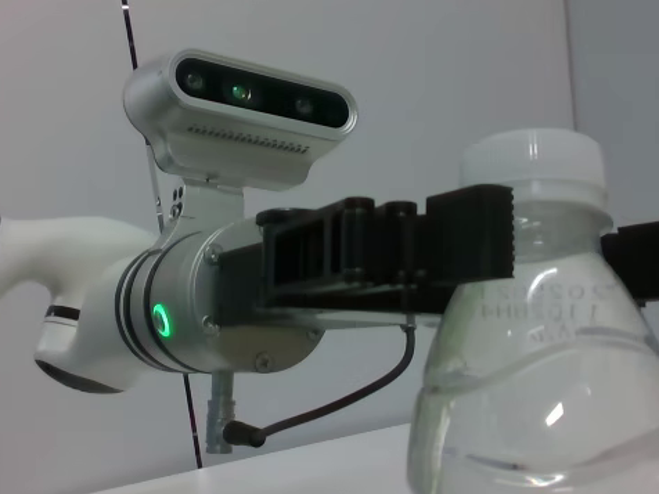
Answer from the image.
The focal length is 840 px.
### What's the distance to pixel (x=128, y=209) from the camera position? Tell me briefly.
That's 28.6 inches.

### Depth of pixel (x=393, y=444) from the viewer? Tell me briefly.
I'd say 29.9 inches.

### What depth would a depth sensor at the camera report for pixel (x=332, y=442)? Tell me briefly.
It's about 31.0 inches away.

### What is the depth value of pixel (x=637, y=205)? Tell me briefly.
Estimated at 28.6 inches.

### Quick sanity check: pixel (x=470, y=94) more than 56 inches out from the camera?
Nope

### Could you check if pixel (x=366, y=464) is closer to the camera than 52 inches?
Yep

